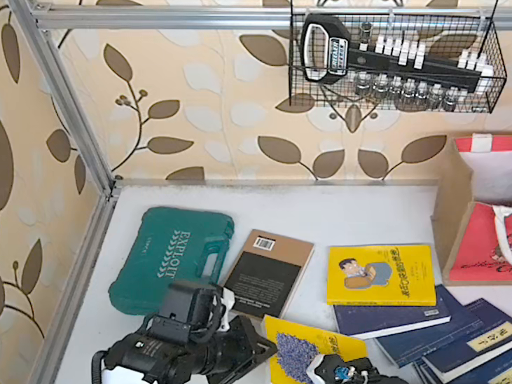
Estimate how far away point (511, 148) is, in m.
0.987
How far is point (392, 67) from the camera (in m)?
0.849
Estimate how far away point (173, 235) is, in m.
1.057
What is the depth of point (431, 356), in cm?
90.3
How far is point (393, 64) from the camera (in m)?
0.844
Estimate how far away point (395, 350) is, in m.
0.916
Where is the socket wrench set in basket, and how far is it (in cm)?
(385, 72), 87.7 cm
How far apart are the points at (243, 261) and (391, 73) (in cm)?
47.2
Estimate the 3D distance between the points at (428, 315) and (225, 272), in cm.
41.3
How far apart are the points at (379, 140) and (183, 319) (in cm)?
68.9
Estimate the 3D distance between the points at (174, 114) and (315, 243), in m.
0.411
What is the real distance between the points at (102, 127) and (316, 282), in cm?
59.2
